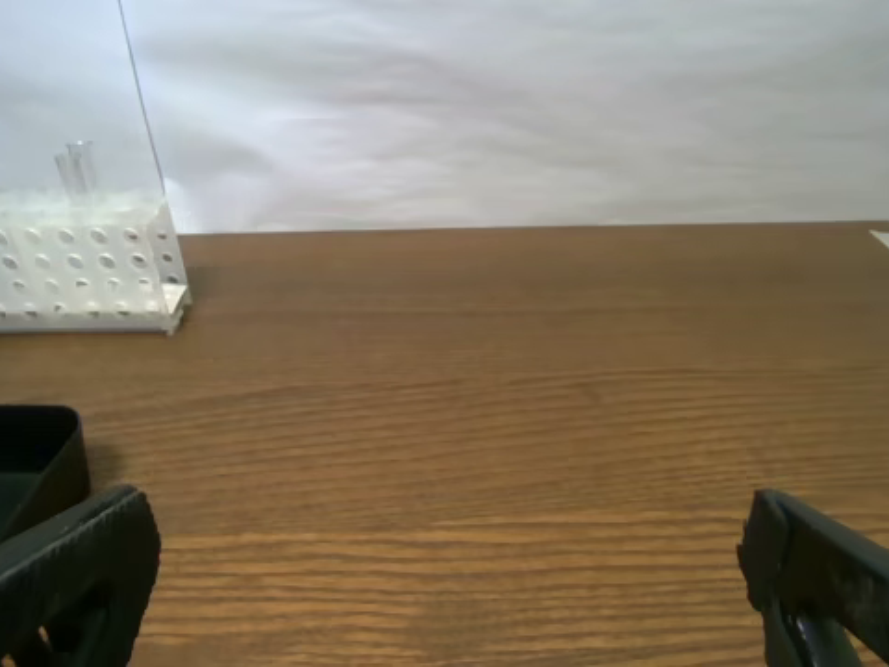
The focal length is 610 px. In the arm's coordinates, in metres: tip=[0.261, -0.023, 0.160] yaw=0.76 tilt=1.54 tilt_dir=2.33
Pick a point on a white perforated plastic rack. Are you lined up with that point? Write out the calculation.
White perforated plastic rack: at (43, 275)
Going straight down, the gripper lands: below the picture
Offset right in the picture ≈ -0.293 m
Offset up in the picture ≈ 0.320 m
Picture right, in the arm's axes = (cos(yaw), sin(yaw)) = (cos(0.76), sin(0.76)) = (0.725, 0.689)
Picture up, in the arm's axes = (-sin(yaw), cos(yaw)) = (-0.689, 0.725)
Move = offset right × picture right + offset up × picture up = -0.293 × (0.725, 0.689) + 0.320 × (-0.689, 0.725) = (-0.433, 0.030) m
Goal = tip + move = (0.261, -0.023) + (-0.433, 0.030) = (-0.172, 0.007) m
Length of the move = √((-0.433)² + 0.030²) = 0.434 m
Lined up (within 0.02 m)? 0.434 ≥ 0.02, so no
